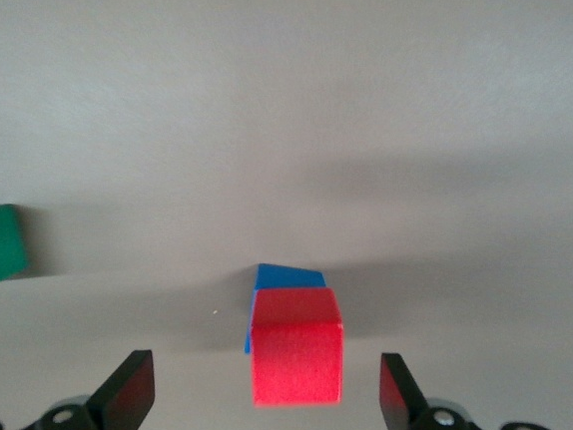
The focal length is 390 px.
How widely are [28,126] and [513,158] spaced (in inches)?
13.48

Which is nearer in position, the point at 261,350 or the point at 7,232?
the point at 261,350

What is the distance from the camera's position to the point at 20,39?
259mm

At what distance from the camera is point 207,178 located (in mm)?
277

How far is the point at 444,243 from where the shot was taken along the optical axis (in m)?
0.286

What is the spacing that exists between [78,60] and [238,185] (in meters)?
0.134

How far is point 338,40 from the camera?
0.848 feet

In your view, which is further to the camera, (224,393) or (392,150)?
(224,393)

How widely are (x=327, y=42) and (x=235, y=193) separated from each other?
0.396ft

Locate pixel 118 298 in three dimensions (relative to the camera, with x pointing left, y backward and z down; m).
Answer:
(0.128, -0.295, 0.064)

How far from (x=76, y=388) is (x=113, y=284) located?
97 mm

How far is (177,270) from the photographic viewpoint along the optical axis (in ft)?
0.953

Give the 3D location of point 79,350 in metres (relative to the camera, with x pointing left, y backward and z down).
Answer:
(0.163, -0.304, 0.107)

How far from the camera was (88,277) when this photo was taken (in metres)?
0.292

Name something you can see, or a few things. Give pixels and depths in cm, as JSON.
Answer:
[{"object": "red block", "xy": [296, 360], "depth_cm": 20.3}, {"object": "blue block", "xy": [287, 277], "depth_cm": 27.7}]

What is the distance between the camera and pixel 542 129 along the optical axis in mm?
269

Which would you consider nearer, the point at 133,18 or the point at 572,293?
the point at 133,18

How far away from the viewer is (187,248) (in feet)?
0.942
